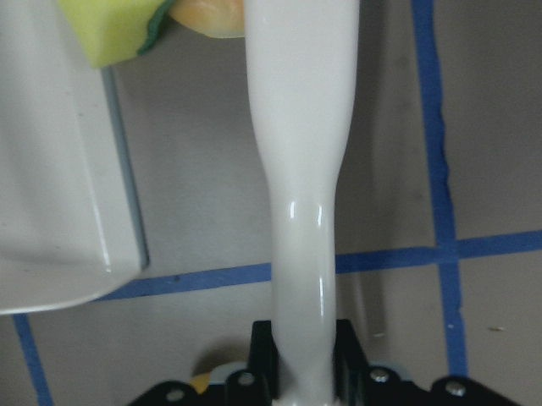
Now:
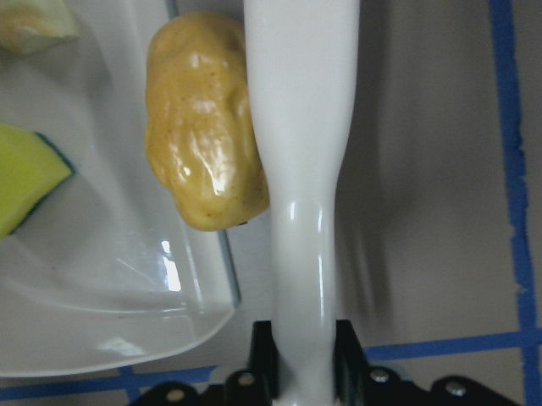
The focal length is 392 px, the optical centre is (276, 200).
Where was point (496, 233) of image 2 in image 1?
out of view
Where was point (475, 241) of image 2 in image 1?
out of view
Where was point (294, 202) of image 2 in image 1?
moved
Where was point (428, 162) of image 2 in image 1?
out of view
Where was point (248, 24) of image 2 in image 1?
moved
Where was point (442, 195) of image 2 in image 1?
out of view
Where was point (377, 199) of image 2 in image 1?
out of view
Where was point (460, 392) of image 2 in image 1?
on the gripper
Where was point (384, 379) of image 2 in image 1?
on the gripper
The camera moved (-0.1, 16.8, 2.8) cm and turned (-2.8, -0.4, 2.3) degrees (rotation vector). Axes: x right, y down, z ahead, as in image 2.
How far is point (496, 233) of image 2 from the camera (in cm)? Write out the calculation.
Same point in image 1: out of view, so can't triangulate
Depth by eye ≈ 20.5 cm
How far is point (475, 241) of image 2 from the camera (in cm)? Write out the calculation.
Same point in image 1: out of view, so can't triangulate
Depth by eye ≈ 20.7 cm
